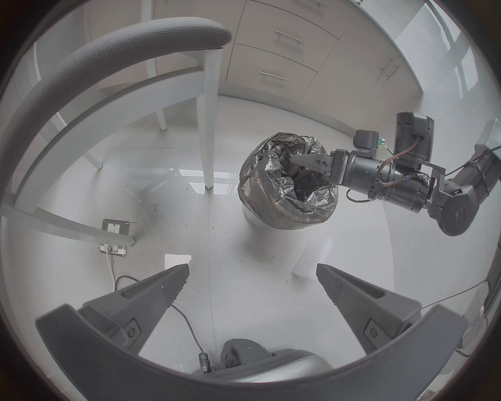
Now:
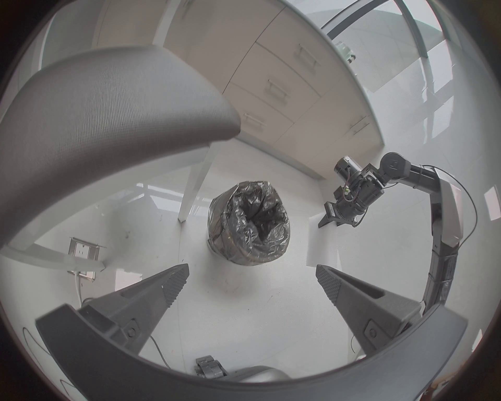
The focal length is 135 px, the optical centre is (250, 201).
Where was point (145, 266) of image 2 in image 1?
[174, 236]
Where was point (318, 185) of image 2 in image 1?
hidden
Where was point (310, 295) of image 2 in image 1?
[356, 266]
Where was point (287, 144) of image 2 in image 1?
[316, 98]
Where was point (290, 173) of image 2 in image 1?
[324, 132]
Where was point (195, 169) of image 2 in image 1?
[202, 108]
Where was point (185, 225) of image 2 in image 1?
[213, 192]
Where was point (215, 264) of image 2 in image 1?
[248, 230]
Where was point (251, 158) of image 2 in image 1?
[279, 119]
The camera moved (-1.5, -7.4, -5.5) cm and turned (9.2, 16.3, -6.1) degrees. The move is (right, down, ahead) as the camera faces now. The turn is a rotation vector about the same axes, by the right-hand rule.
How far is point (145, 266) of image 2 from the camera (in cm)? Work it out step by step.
In image 1: (174, 236)
Lens distortion: too large to triangulate
Estimated depth ≈ 34.2 cm
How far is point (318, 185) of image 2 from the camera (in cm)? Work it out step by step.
In image 1: hidden, so can't triangulate
Estimated depth ≈ 140.0 cm
